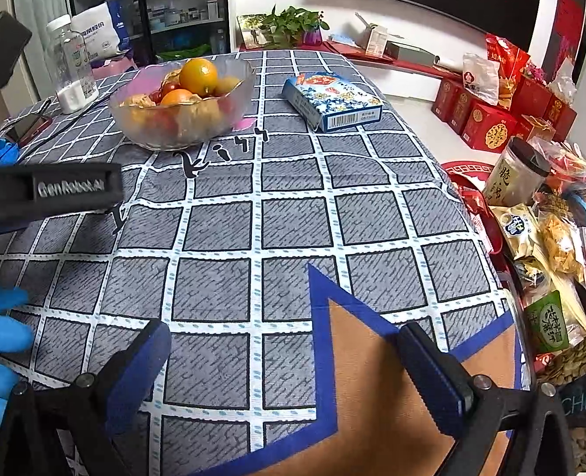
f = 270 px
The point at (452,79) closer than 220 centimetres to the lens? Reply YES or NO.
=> YES.
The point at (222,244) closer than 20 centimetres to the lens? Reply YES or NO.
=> YES.
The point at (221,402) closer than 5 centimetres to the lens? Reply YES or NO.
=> NO.
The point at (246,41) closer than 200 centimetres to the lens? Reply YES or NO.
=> YES.
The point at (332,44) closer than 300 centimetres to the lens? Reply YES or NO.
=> YES.
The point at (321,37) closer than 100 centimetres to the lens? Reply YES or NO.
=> NO.
